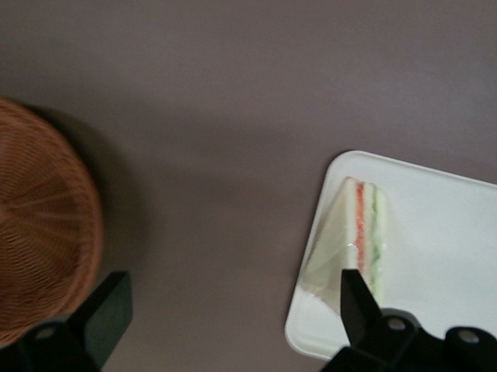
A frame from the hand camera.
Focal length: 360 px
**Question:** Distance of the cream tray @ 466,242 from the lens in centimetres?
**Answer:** 41.9 centimetres

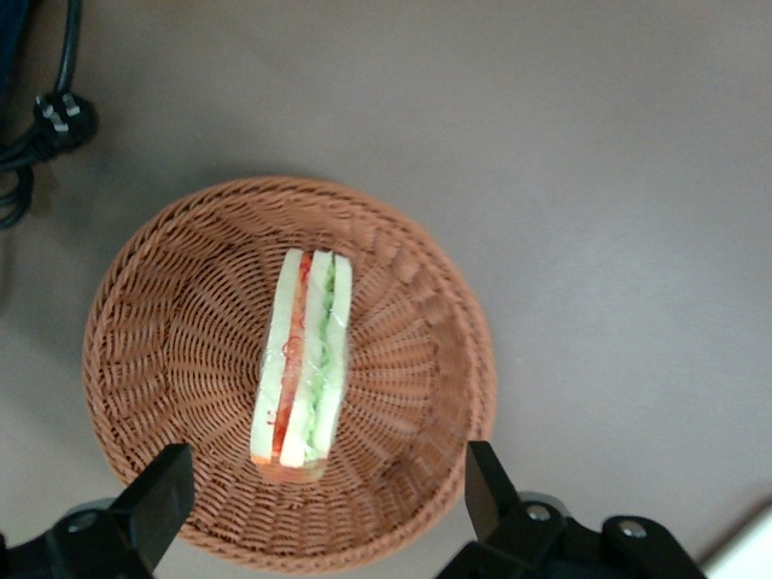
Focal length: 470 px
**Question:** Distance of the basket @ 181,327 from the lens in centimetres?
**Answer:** 36.6 centimetres

